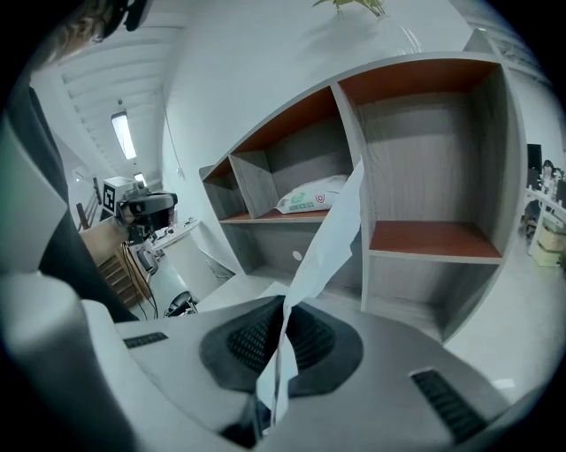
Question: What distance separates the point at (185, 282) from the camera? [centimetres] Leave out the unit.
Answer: 103.1

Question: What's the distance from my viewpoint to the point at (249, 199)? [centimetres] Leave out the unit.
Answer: 39.3

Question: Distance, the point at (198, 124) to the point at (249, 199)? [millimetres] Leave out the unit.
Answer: 714

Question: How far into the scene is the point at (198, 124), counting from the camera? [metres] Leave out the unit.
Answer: 0.600

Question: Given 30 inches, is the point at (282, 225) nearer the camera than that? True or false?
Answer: True

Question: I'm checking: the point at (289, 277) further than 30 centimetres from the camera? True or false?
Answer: True

